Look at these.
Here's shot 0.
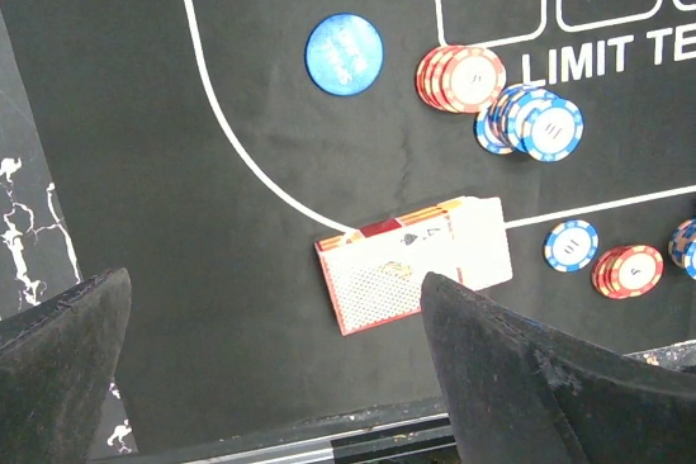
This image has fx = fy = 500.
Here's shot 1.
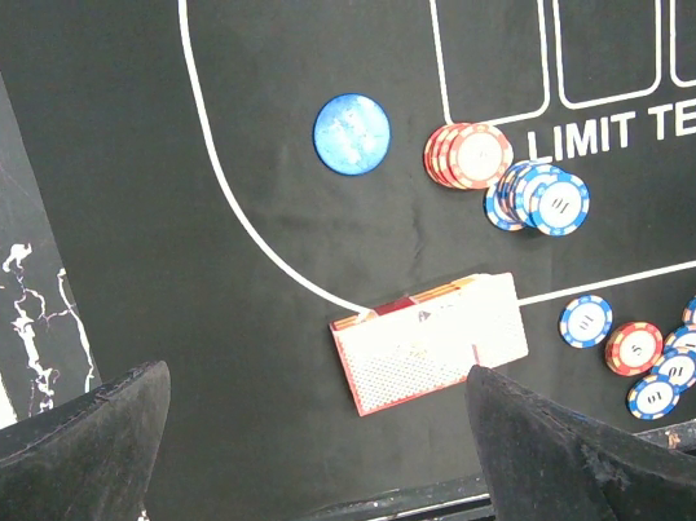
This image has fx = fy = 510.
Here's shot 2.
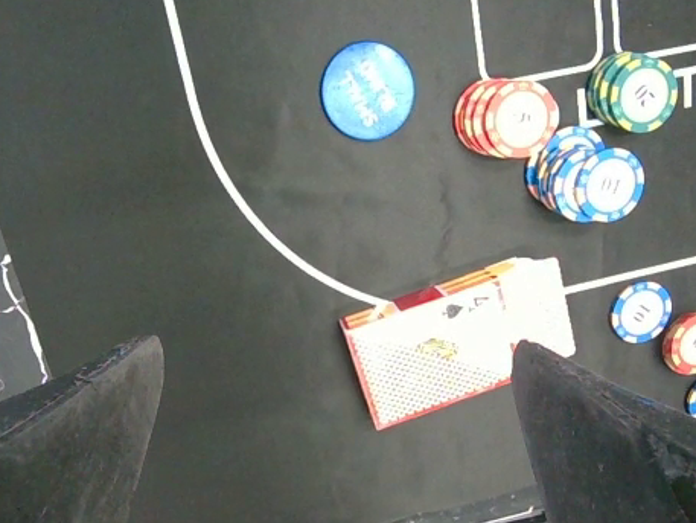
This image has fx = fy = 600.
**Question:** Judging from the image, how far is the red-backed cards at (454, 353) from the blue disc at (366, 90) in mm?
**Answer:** 150 millimetres

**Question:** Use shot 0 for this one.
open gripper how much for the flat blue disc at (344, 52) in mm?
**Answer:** 50 millimetres

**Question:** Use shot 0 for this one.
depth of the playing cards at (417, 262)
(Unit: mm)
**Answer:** 335 millimetres

